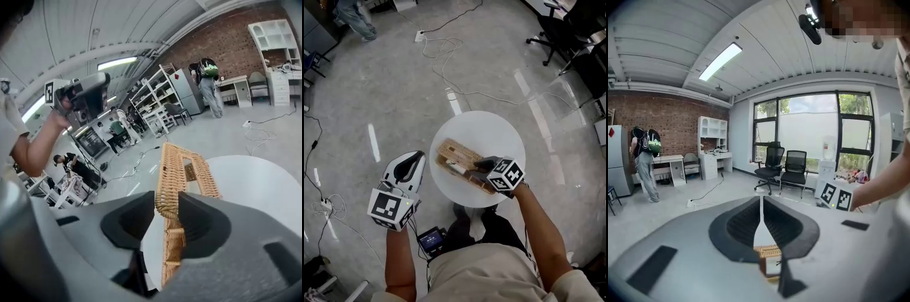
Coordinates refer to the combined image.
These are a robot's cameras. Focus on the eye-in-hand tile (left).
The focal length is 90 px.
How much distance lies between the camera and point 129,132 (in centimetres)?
355.5

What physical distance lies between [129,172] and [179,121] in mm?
2369

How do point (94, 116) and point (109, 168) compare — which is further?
point (109, 168)

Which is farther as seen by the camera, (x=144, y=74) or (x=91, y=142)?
(x=91, y=142)

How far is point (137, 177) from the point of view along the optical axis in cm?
181.7

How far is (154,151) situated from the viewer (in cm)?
228.4

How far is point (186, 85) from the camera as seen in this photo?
2.163 meters

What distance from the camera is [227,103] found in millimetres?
1943

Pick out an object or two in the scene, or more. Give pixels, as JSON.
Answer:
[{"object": "box", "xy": [188, 168]}, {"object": "table", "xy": [259, 188]}]

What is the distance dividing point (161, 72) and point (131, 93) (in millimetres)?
2472

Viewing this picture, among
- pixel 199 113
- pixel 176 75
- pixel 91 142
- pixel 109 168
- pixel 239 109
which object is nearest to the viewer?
pixel 239 109

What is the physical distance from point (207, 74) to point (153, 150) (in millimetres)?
2124

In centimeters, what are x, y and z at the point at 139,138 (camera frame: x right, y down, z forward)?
(-49.1, -53.4, 377.4)

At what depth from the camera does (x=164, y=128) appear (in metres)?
2.626

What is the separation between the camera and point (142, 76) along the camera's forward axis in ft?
12.009

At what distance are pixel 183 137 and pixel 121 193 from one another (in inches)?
71.15

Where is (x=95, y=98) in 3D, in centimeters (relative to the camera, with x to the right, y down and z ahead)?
(-14.0, -12.6, 18.9)

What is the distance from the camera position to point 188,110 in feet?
8.932
